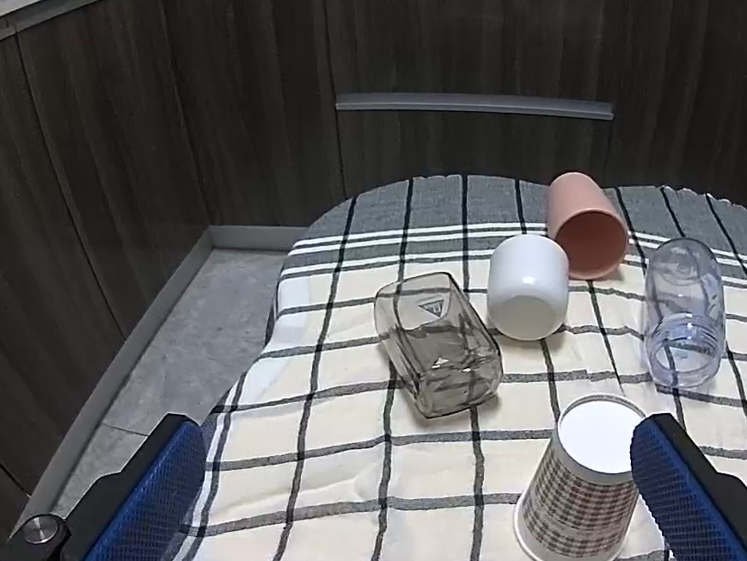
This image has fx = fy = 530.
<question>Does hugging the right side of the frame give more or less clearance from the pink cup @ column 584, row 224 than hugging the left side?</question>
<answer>Less</answer>
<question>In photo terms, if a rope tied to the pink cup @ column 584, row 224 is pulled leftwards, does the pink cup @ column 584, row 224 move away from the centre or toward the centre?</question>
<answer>Toward the centre</answer>
